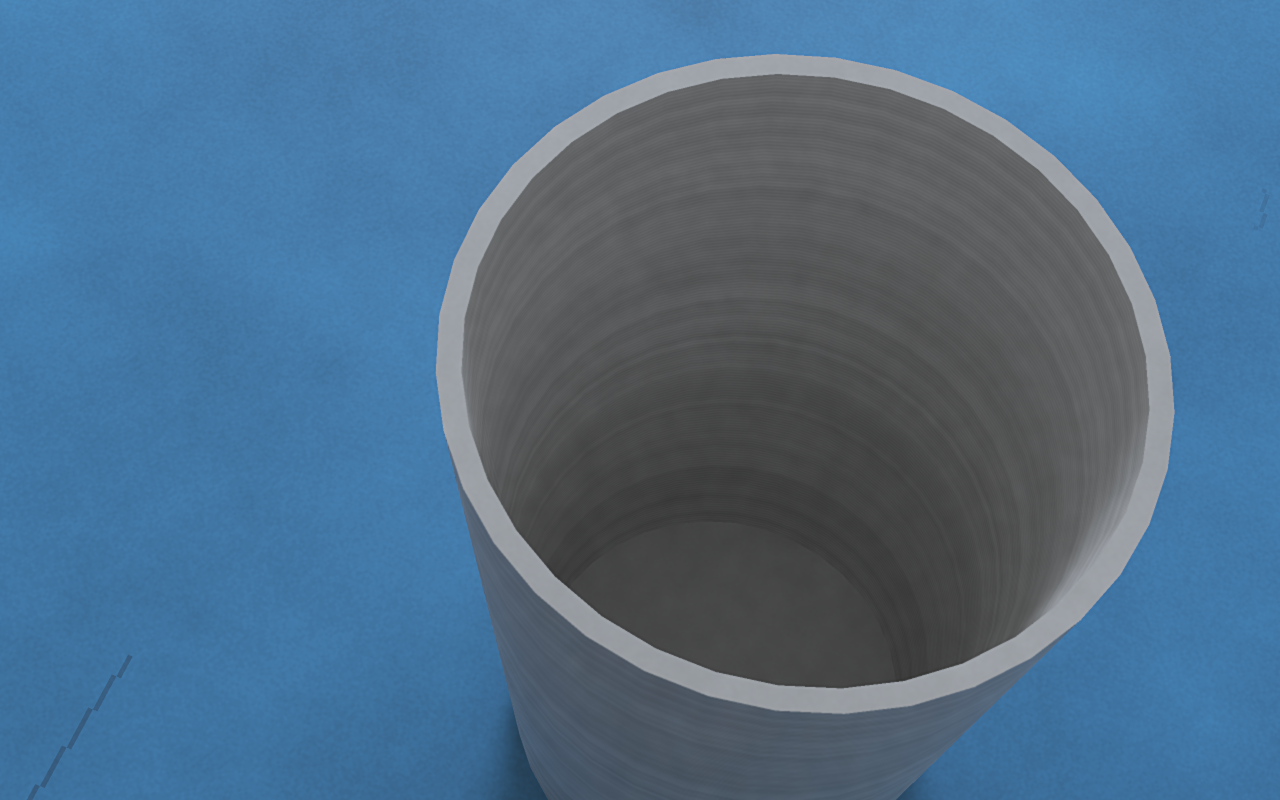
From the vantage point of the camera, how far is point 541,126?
46.6 cm

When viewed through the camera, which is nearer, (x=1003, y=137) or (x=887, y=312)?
(x=1003, y=137)

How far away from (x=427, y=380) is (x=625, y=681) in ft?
0.453

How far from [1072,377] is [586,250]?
6.5 centimetres

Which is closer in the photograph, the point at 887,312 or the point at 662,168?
the point at 662,168

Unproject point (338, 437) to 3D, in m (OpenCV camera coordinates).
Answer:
(-0.048, 0.006, 0.437)

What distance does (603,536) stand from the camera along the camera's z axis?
42.2 cm

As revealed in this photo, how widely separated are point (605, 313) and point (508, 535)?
0.068 meters

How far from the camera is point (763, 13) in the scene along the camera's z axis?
480mm

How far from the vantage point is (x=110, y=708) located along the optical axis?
41.3 centimetres

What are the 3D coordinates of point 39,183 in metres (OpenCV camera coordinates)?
(-0.100, -0.036, 0.453)

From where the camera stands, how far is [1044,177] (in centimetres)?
33.8

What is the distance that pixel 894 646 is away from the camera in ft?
1.379

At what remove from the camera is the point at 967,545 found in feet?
1.273

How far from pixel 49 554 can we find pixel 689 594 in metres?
0.100

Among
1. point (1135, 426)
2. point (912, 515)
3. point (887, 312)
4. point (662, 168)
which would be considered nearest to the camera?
point (1135, 426)

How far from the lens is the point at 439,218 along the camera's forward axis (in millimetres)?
456

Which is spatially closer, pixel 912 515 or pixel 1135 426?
pixel 1135 426

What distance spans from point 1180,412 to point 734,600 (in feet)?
0.276

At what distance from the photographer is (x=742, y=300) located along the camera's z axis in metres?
0.381

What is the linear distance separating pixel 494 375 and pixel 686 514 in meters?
0.087

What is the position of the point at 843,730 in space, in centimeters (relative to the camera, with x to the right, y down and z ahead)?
(2.3, 3.8, 31.2)

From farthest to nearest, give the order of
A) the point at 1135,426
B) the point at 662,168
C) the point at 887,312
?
the point at 887,312 > the point at 662,168 > the point at 1135,426
